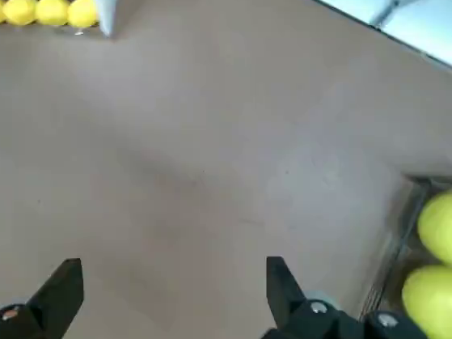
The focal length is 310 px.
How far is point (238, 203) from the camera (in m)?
0.588
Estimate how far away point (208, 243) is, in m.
0.592
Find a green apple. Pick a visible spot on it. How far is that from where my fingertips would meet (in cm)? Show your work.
Where the fingertips would meet: pixel (177, 259), depth: about 15.6 cm
Green apple: pixel (434, 222), depth: about 45.3 cm
Forward = object depth - fingertip depth = 45.3 - 15.6 = 29.7 cm
Right of the fingertips: about 35.9 cm
Down from the fingertips: about 5.3 cm
Straight-line distance = sqrt(forward^2 + right^2 + down^2) = sqrt(29.7^2 + 35.9^2 + 5.3^2) = 46.9 cm
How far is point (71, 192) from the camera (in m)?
0.651
